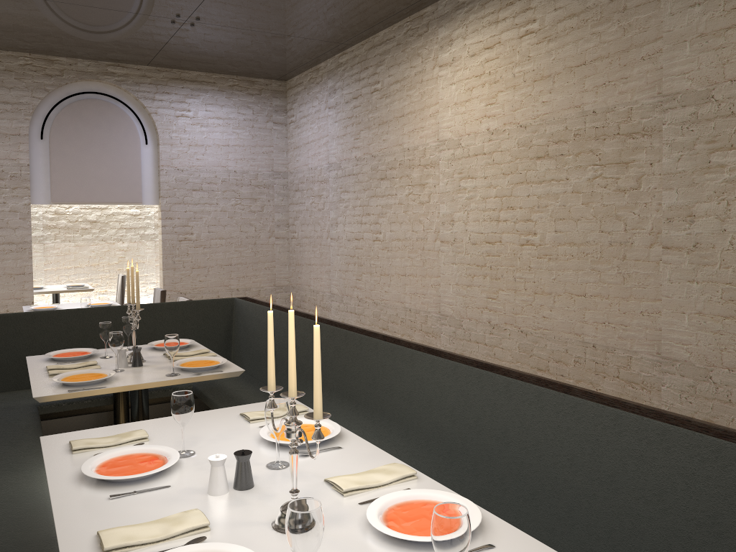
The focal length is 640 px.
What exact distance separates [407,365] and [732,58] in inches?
110

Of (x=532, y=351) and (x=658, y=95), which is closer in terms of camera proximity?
(x=658, y=95)

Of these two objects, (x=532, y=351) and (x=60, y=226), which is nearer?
(x=532, y=351)

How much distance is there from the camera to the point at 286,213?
32.7ft

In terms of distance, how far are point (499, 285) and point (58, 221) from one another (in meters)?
7.15

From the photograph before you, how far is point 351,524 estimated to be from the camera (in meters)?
1.78

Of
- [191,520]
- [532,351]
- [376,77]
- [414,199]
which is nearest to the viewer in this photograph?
[191,520]

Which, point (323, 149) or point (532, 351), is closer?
point (532, 351)

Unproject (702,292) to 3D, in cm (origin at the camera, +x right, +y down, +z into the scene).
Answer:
(215, 28, 410)

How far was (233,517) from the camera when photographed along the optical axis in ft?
6.03

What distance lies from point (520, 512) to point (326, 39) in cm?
651

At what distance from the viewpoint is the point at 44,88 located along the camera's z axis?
325 inches

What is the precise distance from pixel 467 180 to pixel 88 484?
4681 mm

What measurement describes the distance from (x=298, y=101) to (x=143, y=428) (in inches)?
295

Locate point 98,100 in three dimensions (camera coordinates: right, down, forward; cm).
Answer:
(-366, -202, 867)

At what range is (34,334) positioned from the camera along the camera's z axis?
4641mm

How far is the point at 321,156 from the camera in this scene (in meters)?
8.91

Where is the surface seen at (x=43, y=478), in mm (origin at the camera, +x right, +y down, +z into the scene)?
(-1508, 1064, 2960)

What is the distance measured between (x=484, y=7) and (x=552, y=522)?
15.9 feet

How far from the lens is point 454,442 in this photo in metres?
2.73

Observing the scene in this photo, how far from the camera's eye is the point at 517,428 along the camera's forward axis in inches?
94.8

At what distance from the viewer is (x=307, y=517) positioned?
4.44 feet

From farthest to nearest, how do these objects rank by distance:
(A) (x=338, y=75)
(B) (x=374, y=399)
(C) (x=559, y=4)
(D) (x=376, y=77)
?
(A) (x=338, y=75) → (D) (x=376, y=77) → (C) (x=559, y=4) → (B) (x=374, y=399)
